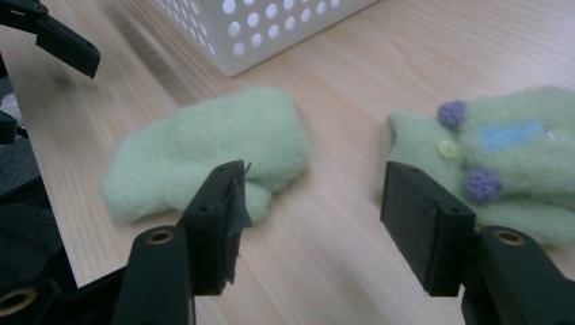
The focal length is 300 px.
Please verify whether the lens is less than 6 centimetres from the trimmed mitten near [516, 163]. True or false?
False
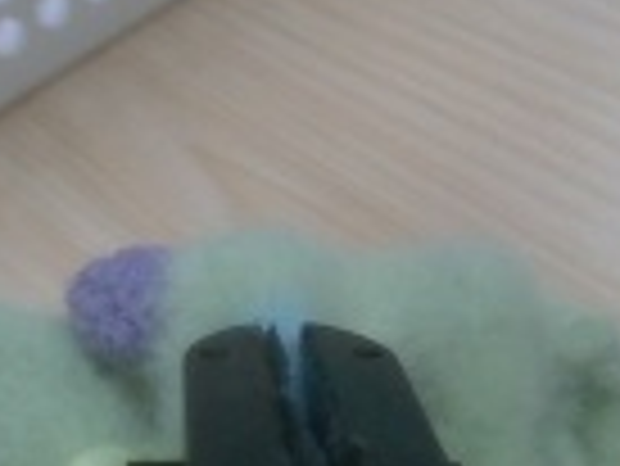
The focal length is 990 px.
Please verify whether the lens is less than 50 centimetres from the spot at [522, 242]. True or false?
True
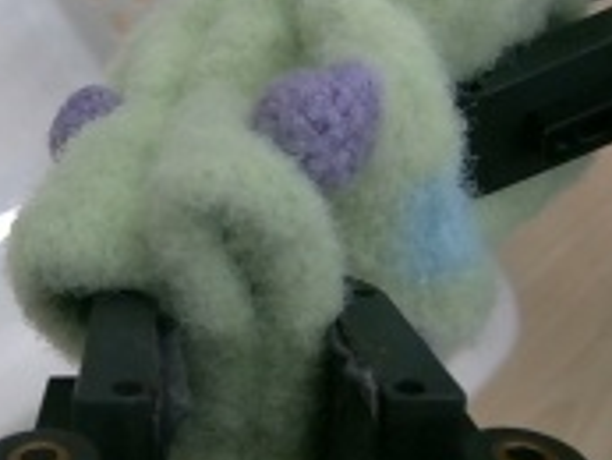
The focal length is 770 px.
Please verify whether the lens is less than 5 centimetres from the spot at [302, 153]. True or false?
False
